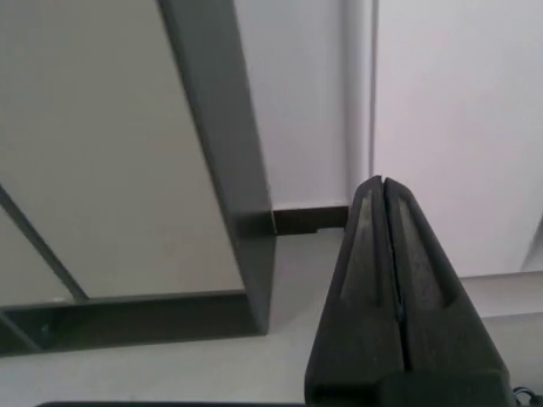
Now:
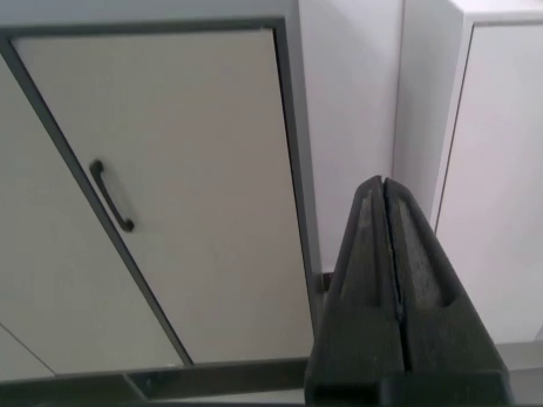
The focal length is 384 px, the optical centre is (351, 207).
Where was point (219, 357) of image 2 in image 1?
[119, 289]
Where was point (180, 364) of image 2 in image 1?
[69, 298]
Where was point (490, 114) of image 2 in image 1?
out of view
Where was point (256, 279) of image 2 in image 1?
[136, 164]
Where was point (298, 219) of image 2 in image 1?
[171, 58]
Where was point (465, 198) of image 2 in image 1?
[404, 29]
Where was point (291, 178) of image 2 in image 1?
out of view
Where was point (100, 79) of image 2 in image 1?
out of view
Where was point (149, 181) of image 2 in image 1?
out of view
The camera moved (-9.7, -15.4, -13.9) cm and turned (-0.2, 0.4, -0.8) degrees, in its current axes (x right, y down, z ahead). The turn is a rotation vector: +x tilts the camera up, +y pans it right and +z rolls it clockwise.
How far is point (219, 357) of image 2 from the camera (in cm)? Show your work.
Same point in image 1: (119, 289)
Lens distortion: small
With the camera's turn undone = (119, 289) rotated by (0.2, -0.4, 0.8) degrees = (114, 285)
Shift in x = 114 - 219 = -105 px
Pixels from centre = 114 - 351 = -237 px
Depth = (focal length · move right - pixels from centre · move ahead) / shift = (384 · (-9.7) - (-237) · (-13.9)) / (-105) = (-3724.8 - 3294.3) / (-105) = -7019.1 / (-105) = 66.8 cm
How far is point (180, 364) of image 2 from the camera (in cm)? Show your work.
Same point in image 1: (69, 298)
Lens distortion: small
With the camera's turn undone = (69, 298) rotated by (0.2, -0.4, 0.8) degrees = (64, 293)
Shift in x = 64 - 180 = -116 px
Pixels from centre = 64 - 351 = -287 px
Depth = (focal length · move right - pixels from centre · move ahead) / shift = (384 · (-9.7) - (-287) · (-13.9)) / (-116) = (-3724.8 - 3989.3) / (-116) = -7714.1 / (-116) = 66.5 cm
